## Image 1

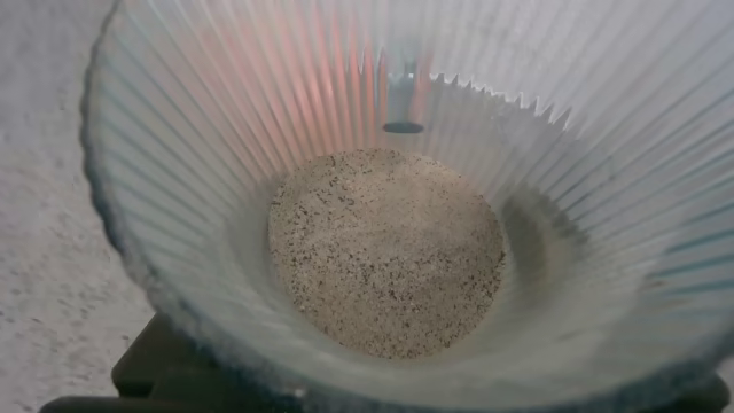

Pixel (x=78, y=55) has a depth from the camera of 27.1 cm.
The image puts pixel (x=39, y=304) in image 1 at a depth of 22.3 cm.
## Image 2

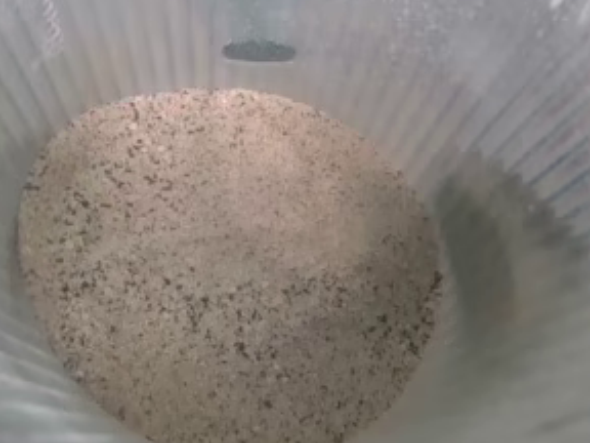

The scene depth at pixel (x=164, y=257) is 13.9 cm.
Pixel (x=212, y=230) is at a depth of 14.3 cm.
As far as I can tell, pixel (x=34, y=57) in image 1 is 26.2 cm from the camera.
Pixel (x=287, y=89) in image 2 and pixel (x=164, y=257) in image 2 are 5.0 cm apart.
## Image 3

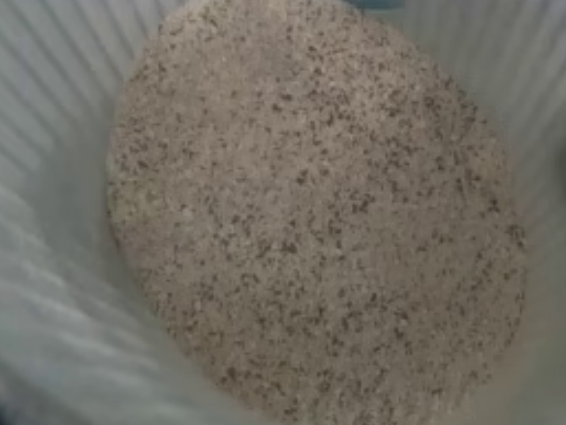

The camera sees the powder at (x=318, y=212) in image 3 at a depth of 14.6 cm.
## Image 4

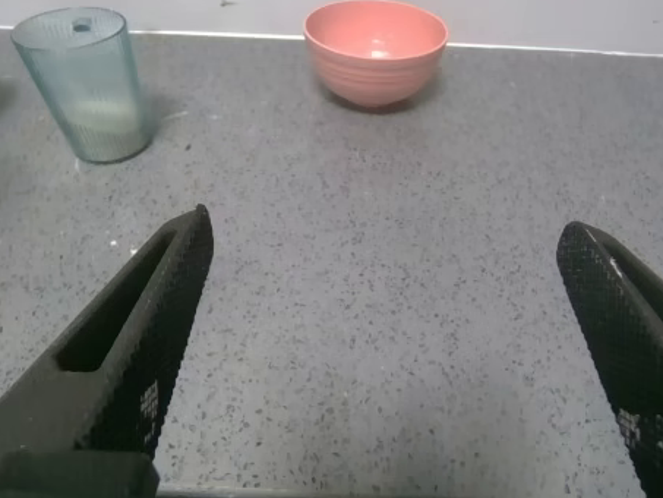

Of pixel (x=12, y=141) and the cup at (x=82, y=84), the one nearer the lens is the cup at (x=82, y=84).
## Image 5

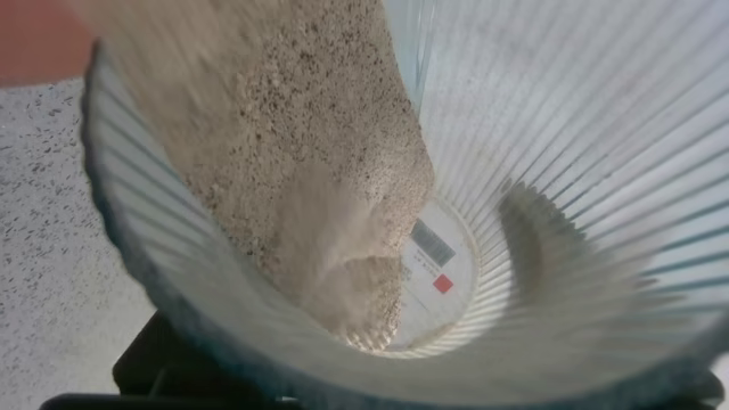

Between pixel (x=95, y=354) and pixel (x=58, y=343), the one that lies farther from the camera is pixel (x=95, y=354).
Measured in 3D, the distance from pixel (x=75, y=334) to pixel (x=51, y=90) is 26.2 cm.
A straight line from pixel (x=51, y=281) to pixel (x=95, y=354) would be 21.0 cm long.
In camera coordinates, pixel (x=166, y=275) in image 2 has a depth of 13.8 cm.
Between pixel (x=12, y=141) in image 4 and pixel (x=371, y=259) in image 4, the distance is 36.5 cm.
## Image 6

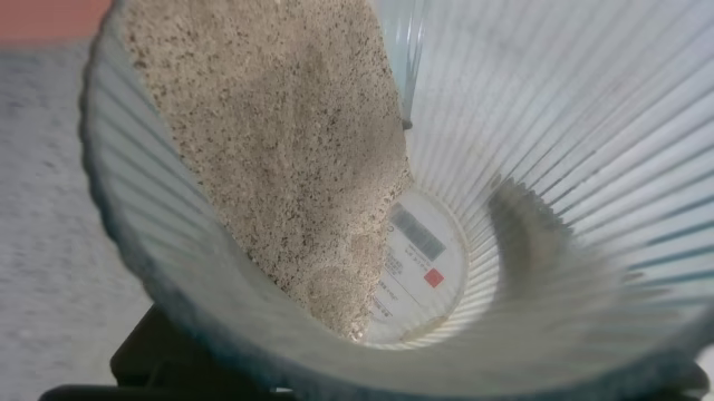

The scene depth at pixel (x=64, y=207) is 18.9 cm.
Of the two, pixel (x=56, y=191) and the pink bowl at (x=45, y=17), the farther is pixel (x=56, y=191).
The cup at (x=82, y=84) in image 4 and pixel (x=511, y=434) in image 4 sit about 39.3 cm from each other.
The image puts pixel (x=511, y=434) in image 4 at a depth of 26.2 cm.
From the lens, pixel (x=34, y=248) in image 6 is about 18.2 cm away.
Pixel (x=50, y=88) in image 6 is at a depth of 15.6 cm.
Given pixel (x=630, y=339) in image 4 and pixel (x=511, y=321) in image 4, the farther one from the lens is pixel (x=511, y=321) in image 4.
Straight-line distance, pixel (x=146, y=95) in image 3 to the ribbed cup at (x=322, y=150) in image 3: 3.8 cm.
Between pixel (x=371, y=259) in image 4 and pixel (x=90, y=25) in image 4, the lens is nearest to pixel (x=371, y=259) in image 4.
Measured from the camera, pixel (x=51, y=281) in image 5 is 24.3 cm away.
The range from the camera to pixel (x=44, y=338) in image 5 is 28.1 cm.
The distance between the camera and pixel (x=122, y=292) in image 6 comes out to 26.7 cm.
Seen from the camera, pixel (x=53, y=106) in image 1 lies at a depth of 25.7 cm.
